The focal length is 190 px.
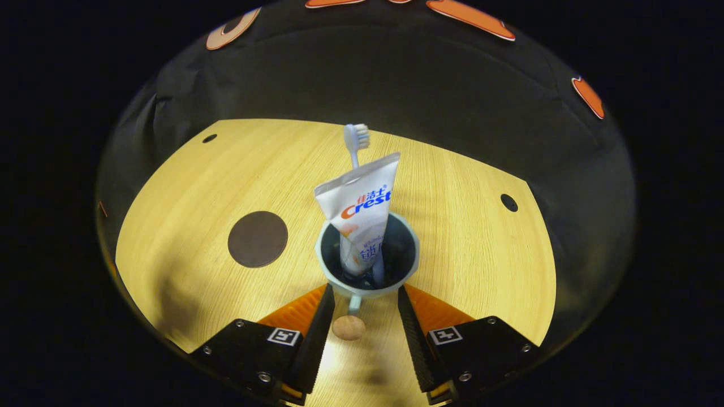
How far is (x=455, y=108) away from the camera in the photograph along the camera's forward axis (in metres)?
0.258

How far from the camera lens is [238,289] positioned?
15.3 centimetres

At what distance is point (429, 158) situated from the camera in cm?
33.5

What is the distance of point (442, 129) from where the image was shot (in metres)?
0.316

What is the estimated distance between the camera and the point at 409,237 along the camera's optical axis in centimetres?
12.6

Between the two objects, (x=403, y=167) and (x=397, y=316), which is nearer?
(x=397, y=316)

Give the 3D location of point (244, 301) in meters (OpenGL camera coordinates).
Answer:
(-0.136, -0.119, -0.146)

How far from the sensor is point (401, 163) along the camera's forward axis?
31.3 centimetres

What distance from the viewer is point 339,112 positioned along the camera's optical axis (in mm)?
347

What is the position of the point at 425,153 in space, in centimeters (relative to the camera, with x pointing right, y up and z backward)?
(12.7, 13.0, -34.4)

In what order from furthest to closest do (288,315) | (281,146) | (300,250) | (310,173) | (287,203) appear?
(281,146)
(310,173)
(287,203)
(300,250)
(288,315)

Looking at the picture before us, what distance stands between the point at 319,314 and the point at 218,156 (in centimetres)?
41.5

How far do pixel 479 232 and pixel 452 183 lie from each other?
0.360 feet

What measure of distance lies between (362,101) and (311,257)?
33.2cm

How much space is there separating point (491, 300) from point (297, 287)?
0.247 m

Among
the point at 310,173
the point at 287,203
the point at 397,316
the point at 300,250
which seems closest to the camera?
the point at 397,316

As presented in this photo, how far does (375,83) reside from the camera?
259mm

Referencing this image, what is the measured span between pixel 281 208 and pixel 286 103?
319 mm

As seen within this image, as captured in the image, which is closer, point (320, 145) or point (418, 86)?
point (418, 86)

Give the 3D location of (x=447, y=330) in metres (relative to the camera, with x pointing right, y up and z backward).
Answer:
(0.041, -0.069, -0.063)

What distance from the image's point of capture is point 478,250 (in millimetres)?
216

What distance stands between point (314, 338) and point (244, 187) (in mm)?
268

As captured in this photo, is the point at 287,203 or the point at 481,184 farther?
the point at 481,184
